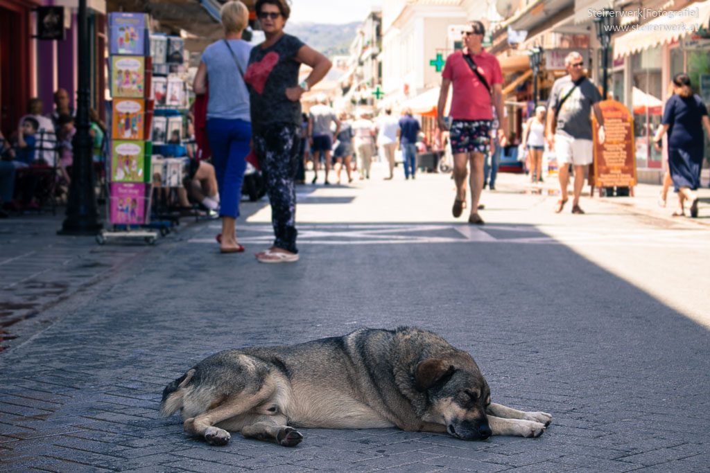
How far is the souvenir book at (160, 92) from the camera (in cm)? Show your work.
Endpoints: (159, 76), (159, 105)
True span ~ 31.9 cm
Apparent span = 105 - 76 = 29 px
Focal length ~ 1210 px
Depth = focal length * true span / apparent span = 1210 * 31.9 / 29 = 1331.0 cm
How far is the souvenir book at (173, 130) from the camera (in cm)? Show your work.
Endpoints: (178, 114), (178, 143)
True span ~ 32.2 cm
Apparent span = 143 - 114 = 29 px
Depth = focal length * true span / apparent span = 1210 * 32.2 / 29 = 1343.5 cm
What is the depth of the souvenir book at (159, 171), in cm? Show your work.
Endpoints: (158, 155), (158, 187)
True span ~ 33.7 cm
Apparent span = 187 - 155 = 32 px
Depth = focal length * true span / apparent span = 1210 * 33.7 / 32 = 1274.3 cm
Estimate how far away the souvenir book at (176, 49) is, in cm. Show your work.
Endpoints: (175, 36), (174, 63)
True span ~ 29.6 cm
Apparent span = sqrt((175 - 174)**2 + (63 - 36)**2) = 27 px
Depth = focal length * true span / apparent span = 1210 * 29.6 / 27 = 1326.5 cm
